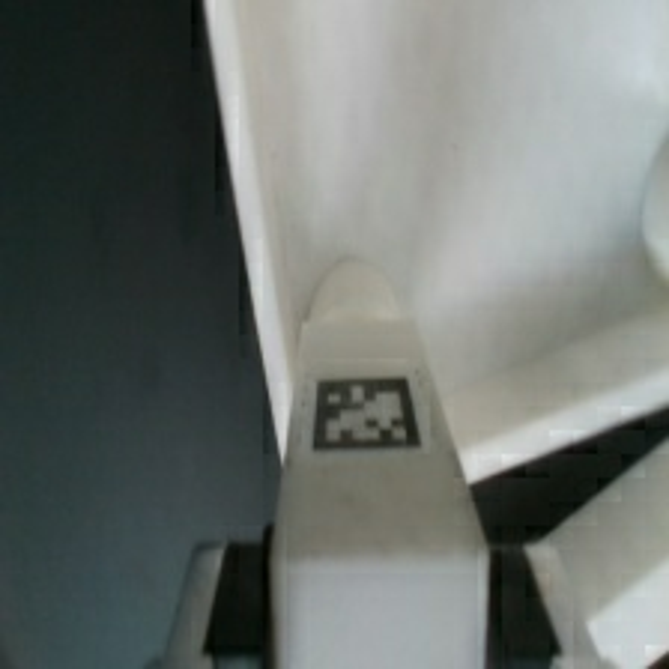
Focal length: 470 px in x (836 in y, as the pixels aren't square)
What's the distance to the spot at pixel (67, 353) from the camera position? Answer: 16.4 cm
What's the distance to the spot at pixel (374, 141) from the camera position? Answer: 15.3 cm
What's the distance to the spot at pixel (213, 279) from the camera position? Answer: 16.0 cm
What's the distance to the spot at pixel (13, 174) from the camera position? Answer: 15.2 cm
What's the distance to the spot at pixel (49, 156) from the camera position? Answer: 15.2 cm
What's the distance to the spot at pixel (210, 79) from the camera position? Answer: 14.9 cm
